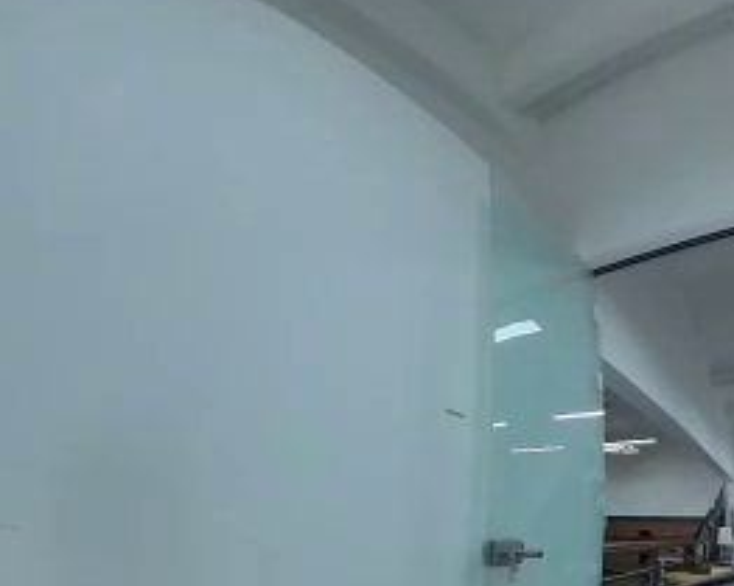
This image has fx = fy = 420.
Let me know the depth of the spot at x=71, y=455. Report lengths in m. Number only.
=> 0.607
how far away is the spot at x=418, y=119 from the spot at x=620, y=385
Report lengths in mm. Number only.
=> 2306
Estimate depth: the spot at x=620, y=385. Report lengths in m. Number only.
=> 2.714
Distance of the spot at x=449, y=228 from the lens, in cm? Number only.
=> 148.2
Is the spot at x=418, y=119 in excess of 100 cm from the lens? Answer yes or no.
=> yes
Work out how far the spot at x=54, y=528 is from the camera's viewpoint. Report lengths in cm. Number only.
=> 53.9
